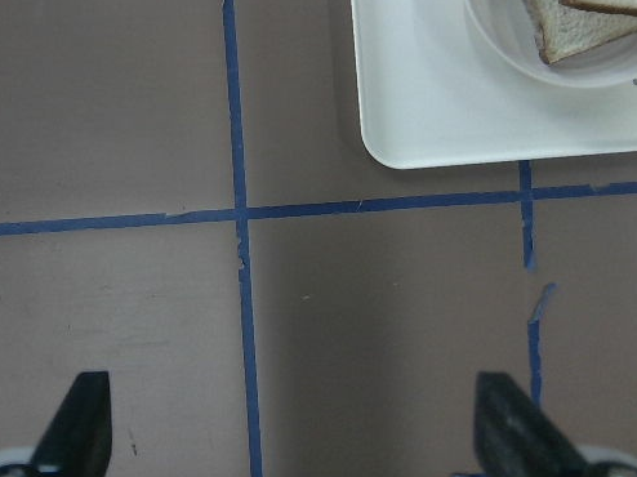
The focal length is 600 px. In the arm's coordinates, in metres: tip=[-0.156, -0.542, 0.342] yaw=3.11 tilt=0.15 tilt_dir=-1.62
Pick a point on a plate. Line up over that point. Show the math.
Plate: pixel (484, 3)
Where the gripper would land: (260, 256)
Offset right in the image ≈ 0.194 m
Offset up in the image ≈ 0.208 m
Image right, in the arm's axes = (cos(yaw), sin(yaw)) = (cos(3.11), sin(3.11)) = (-1.000, 0.032)
Image up, in the arm's axes = (-sin(yaw), cos(yaw)) = (-0.032, -1.000)
Move = offset right * image right + offset up * image up = 0.194 * (-1.000, 0.032) + 0.208 * (-0.032, -1.000) = (-0.201, -0.202) m
New position = tip + move = (-0.156, -0.542) + (-0.201, -0.202) = (-0.357, -0.744) m
Distance to move = sqrt((-0.201)^2 + (-0.202)^2) = 0.285 m
Lined up already (within 0.02 m)? 0.285 >= 0.02, so no
